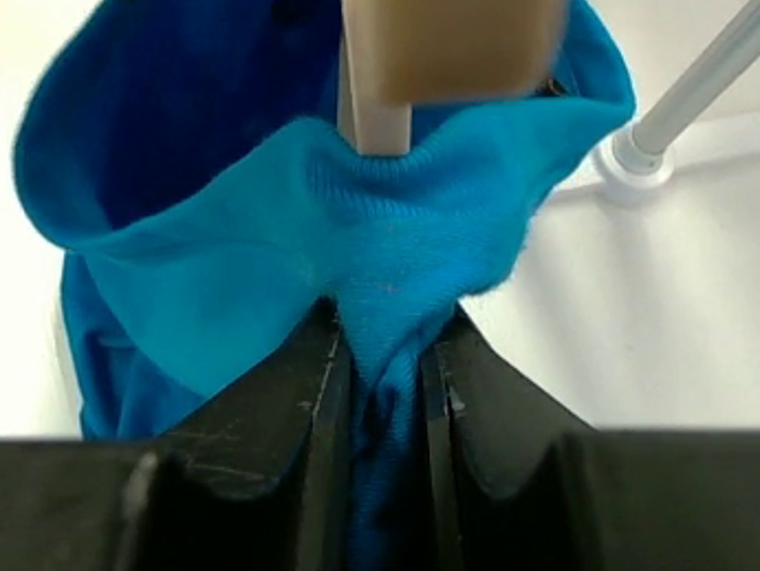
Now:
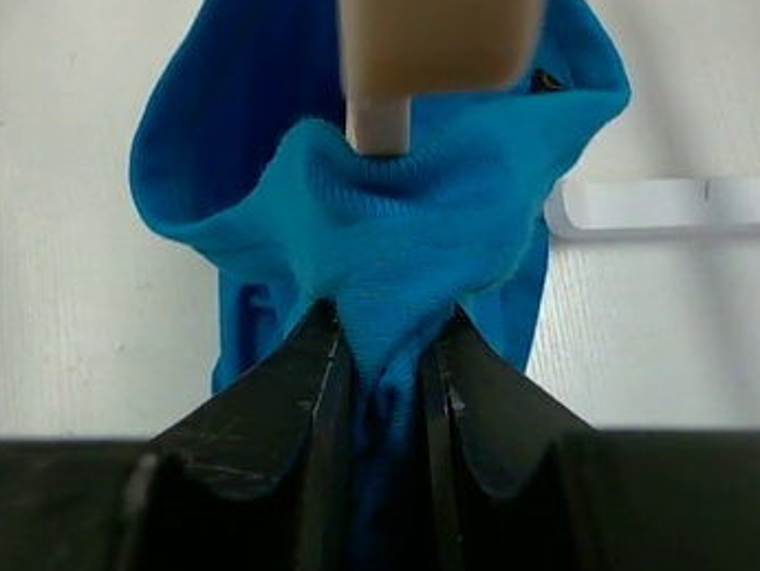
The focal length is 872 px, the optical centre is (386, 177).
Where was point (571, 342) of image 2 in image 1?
hidden
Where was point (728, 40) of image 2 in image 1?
hidden
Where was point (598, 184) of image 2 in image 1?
hidden
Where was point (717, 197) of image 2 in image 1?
hidden
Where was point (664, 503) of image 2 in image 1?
on the gripper
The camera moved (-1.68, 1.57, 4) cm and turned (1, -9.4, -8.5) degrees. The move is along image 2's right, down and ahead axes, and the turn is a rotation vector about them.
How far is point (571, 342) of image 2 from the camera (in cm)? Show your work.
Same point in image 1: hidden, so can't triangulate
Estimated depth ≈ 48.3 cm
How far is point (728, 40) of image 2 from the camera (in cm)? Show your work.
Same point in image 1: hidden, so can't triangulate
Estimated depth ≈ 56.6 cm
